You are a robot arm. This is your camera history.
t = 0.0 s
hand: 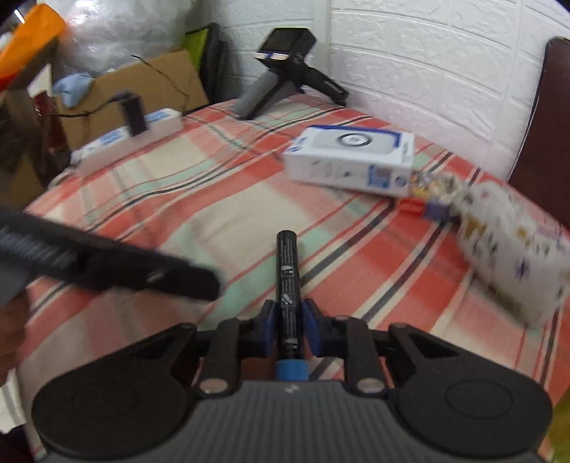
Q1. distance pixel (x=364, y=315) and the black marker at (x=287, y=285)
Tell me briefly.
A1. About 5.6 cm, straight-line.

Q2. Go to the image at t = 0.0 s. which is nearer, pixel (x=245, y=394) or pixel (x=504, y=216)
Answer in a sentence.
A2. The closer one is pixel (x=245, y=394).

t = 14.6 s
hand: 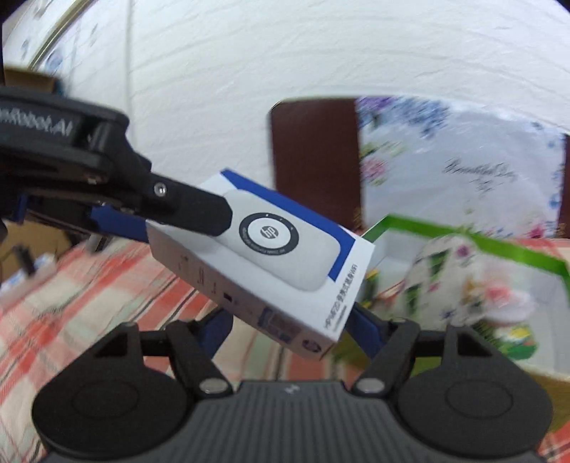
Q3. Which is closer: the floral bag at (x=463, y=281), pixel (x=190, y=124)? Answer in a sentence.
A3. The floral bag at (x=463, y=281) is closer to the camera.

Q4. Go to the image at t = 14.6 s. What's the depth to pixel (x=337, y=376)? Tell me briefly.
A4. About 20.7 cm from the camera.

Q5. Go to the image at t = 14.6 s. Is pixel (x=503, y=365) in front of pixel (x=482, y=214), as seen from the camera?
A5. Yes.

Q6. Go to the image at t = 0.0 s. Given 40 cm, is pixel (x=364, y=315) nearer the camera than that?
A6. Yes.

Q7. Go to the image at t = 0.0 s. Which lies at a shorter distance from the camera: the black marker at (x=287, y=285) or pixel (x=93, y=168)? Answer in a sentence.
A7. The black marker at (x=287, y=285) is closer.

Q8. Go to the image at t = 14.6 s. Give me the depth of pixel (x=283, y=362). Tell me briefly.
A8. 22.7 cm.

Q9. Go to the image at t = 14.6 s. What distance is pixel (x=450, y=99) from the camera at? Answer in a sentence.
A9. It's 37.3 cm away.

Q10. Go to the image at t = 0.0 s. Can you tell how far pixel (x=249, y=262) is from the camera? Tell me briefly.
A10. About 19.1 cm.

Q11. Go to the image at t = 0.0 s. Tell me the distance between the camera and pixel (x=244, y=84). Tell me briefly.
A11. Approximately 61.7 cm.

